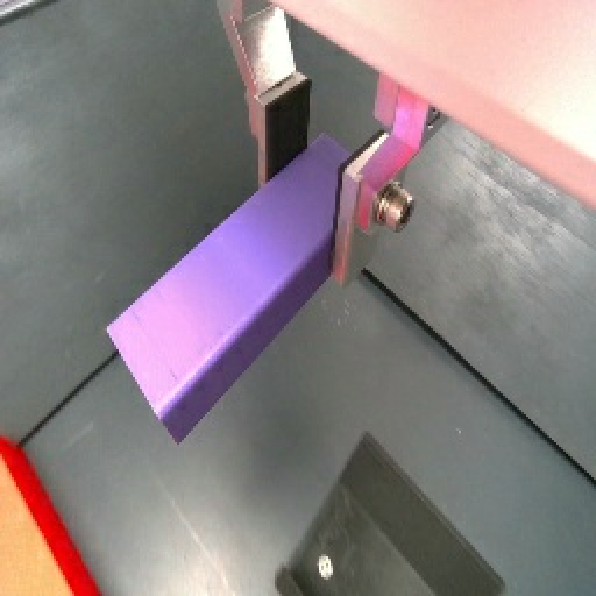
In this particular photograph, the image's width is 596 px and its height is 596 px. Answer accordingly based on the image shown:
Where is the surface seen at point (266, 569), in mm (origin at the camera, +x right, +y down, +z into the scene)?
(-19, 154, 276)

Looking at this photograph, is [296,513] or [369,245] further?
[296,513]

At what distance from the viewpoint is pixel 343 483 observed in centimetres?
29.8

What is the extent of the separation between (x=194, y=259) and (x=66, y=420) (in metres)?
0.266

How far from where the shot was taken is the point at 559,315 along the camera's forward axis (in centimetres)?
31.5

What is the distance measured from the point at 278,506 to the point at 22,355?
23.0 cm

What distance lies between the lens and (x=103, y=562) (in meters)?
0.273

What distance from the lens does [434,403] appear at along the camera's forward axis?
339 mm

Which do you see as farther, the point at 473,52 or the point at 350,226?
the point at 350,226

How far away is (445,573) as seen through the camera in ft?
0.865

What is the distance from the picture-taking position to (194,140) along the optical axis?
1.198 feet

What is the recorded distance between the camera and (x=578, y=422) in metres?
0.312

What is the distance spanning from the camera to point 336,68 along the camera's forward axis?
396 millimetres

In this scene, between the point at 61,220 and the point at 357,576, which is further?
the point at 61,220

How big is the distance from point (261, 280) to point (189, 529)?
0.227 metres

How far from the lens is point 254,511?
29.4cm

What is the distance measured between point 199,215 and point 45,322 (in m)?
0.155

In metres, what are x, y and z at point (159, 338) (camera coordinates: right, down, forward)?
(-0.041, 0.009, 0.113)

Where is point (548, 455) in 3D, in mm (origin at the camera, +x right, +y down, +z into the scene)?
(231, 104, 324)

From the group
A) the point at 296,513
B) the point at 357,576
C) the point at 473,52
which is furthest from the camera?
the point at 296,513

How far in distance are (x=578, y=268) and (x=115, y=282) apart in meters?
0.408

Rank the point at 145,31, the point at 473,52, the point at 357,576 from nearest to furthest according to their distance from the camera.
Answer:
the point at 473,52 < the point at 357,576 < the point at 145,31

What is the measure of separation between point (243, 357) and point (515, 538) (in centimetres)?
29.3
